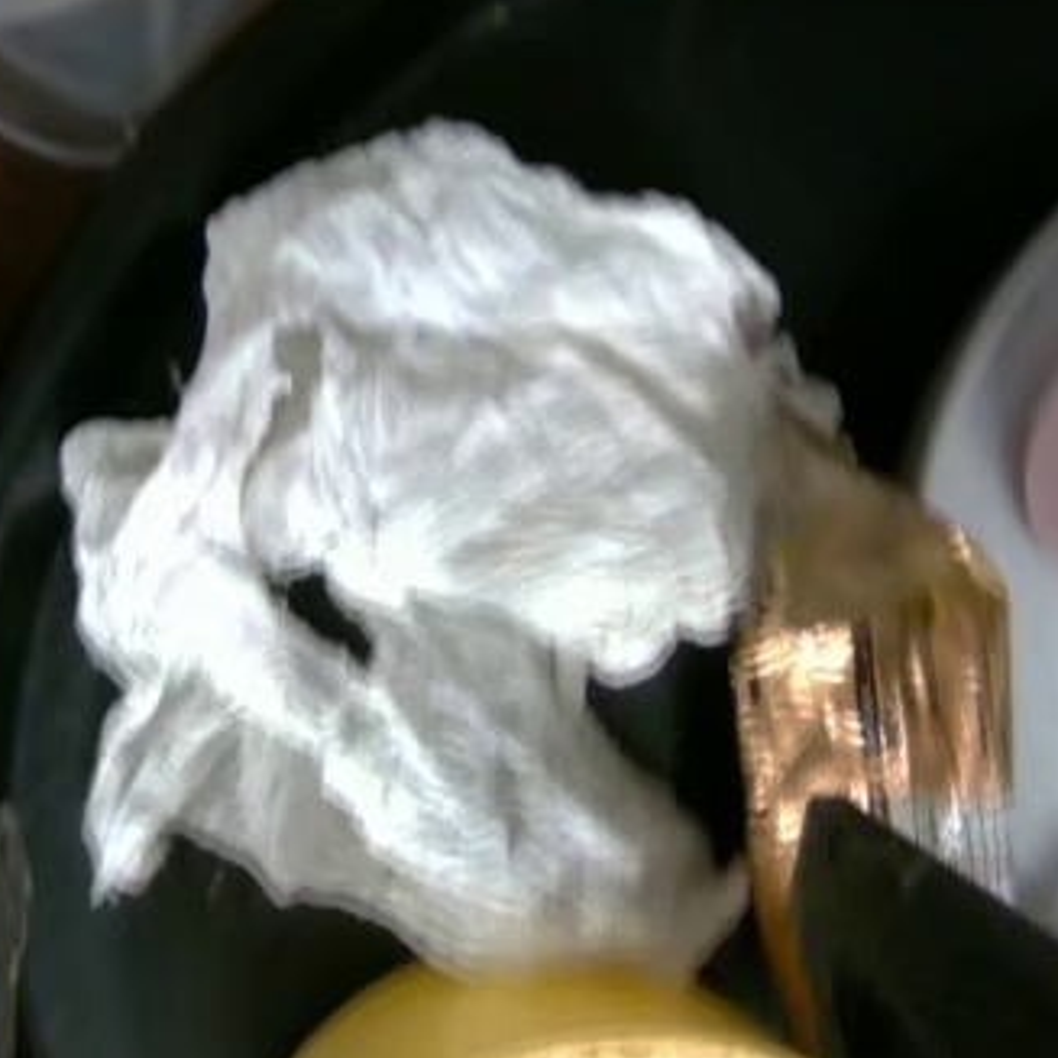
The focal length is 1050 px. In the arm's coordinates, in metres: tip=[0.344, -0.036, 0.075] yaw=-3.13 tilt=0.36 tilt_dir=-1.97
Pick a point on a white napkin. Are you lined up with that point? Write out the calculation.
White napkin: at (493, 386)
Where the gripper would land: (351, 666)
Gap right in the picture: about 0.019 m
Gap up in the picture: about 0.041 m
Picture right, in the arm's axes = (cos(yaw), sin(yaw)) = (cos(-3.13), sin(-3.13)) = (-1.000, -0.012)
Picture up, in the arm's axes = (-sin(yaw), cos(yaw)) = (0.012, -1.000)
Move = gap right * picture right + gap up * picture up = 0.019 * (-1.000, -0.012) + 0.041 * (0.012, -1.000) = (-0.019, -0.041) m
Target = tip + move = (0.344, -0.036) + (-0.019, -0.041) = (0.325, -0.077) m
Length of the move = sqrt((-0.019)^2 + (-0.041)^2) = 0.045 m
Lined up (within 0.02 m)? 0.045 >= 0.02, so no
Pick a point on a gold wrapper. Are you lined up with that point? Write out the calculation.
Gold wrapper: at (875, 642)
Where the gripper would land: (351, 666)
Gap right in the picture: about 0.075 m
Gap up in the picture: about 0.004 m
Picture right, in the arm's axes = (cos(yaw), sin(yaw)) = (cos(-3.13), sin(-3.13)) = (-1.000, -0.012)
Picture up, in the arm's axes = (-sin(yaw), cos(yaw)) = (0.012, -1.000)
Move = gap right * picture right + gap up * picture up = 0.075 * (-1.000, -0.012) + 0.004 * (0.012, -1.000) = (-0.075, -0.005) m
Target = tip + move = (0.344, -0.036) + (-0.075, -0.005) = (0.269, -0.041) m
Length of the move = sqrt((-0.075)^2 + (-0.005)^2) = 0.075 m
Lined up (within 0.02 m)? 0.075 >= 0.02, so no
